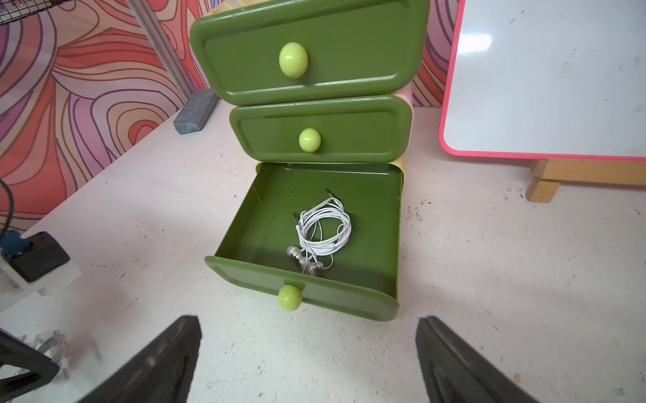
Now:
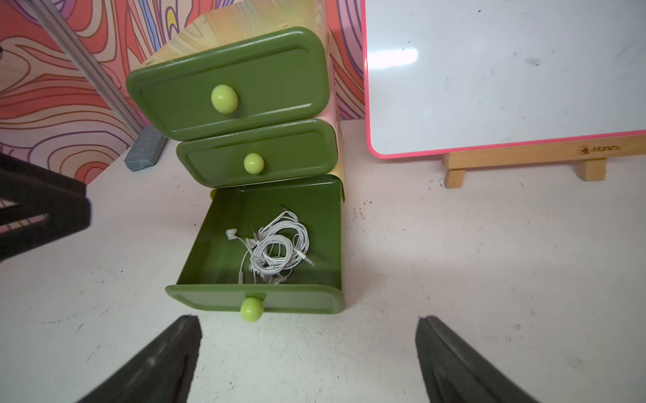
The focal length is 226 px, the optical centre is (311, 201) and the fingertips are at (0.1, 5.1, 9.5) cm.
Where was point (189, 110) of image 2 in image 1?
[251, 70]
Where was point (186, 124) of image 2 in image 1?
[245, 86]
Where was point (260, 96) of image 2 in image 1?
[336, 61]
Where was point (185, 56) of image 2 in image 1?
[257, 5]
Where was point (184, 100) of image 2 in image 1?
[247, 58]
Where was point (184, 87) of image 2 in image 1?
[252, 42]
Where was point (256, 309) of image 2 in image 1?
[294, 298]
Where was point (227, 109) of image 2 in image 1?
[294, 73]
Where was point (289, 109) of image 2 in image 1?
[366, 80]
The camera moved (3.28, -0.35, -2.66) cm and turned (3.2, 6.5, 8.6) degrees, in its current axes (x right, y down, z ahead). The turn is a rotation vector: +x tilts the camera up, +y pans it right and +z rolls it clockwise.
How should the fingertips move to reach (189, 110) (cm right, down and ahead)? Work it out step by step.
Same point in image 1: (251, 70)
Lens distortion: small, but non-square pixels can throw off triangulation
Depth by eye ≈ 24.7 cm
Right of the camera ≈ -13.4 cm
Down from the camera ≈ -9.3 cm
From the fingertips = (right, down, depth) - fingertips = (-13.4, -9.3, 24.7) - (0.1, 5.1, 9.5) = (-13.5, -14.4, 15.2) cm
Between the fingers? no
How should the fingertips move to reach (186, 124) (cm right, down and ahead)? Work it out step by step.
Same point in image 1: (245, 86)
Lens distortion: small, but non-square pixels can throw off triangulation
Depth by eye ≈ 25.9 cm
Right of the camera ≈ -14.4 cm
Down from the camera ≈ -8.2 cm
From the fingertips = (right, down, depth) - fingertips = (-14.4, -8.2, 25.9) - (0.1, 5.1, 9.5) = (-14.5, -13.3, 16.4) cm
Between the fingers? no
